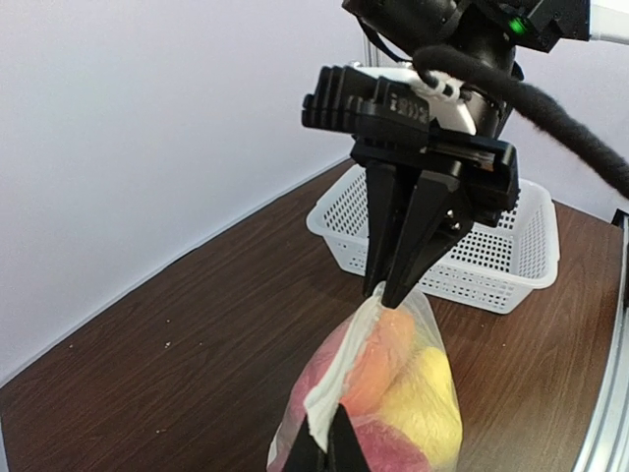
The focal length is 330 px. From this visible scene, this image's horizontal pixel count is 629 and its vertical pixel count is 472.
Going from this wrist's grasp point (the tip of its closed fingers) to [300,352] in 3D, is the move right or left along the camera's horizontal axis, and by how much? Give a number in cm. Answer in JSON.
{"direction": "left", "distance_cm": 3.1}

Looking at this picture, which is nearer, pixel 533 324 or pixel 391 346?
pixel 391 346

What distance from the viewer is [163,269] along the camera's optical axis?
0.586 metres

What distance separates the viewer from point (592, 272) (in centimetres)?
44.5

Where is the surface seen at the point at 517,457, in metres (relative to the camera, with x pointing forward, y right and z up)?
(0.265, 0.211, -0.230)

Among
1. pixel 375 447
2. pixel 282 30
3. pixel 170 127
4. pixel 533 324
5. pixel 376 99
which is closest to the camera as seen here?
pixel 376 99

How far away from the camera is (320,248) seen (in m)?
0.582

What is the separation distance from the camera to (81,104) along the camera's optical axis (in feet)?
1.315

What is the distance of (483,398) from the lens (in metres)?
0.331

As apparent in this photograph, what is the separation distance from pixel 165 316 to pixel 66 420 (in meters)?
0.242

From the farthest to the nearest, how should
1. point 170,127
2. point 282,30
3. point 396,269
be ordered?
1. point 282,30
2. point 170,127
3. point 396,269

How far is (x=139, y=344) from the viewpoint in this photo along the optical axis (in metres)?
0.449

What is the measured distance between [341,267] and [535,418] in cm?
35.5

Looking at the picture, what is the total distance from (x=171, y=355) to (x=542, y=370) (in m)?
0.509

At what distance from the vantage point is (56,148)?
396 millimetres

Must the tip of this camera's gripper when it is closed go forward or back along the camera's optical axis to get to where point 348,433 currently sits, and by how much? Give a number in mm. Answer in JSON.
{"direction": "back", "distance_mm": 20}

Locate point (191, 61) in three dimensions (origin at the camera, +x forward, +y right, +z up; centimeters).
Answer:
(50.8, -24.1, 33.8)

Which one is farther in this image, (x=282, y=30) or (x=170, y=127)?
(x=282, y=30)

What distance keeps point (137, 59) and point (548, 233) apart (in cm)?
69.7

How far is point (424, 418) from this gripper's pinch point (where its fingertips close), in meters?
0.109

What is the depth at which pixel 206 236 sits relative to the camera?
0.660m

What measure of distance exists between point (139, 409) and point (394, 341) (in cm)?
37.0

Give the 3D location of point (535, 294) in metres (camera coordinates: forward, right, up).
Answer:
(0.435, 0.328, -0.075)

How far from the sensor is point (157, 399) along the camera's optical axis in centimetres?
37.3

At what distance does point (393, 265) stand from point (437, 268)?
242 mm

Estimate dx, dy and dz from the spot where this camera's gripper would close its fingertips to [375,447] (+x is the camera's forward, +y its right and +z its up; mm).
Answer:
(56, 27, -52)

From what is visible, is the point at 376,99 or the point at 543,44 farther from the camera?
the point at 543,44
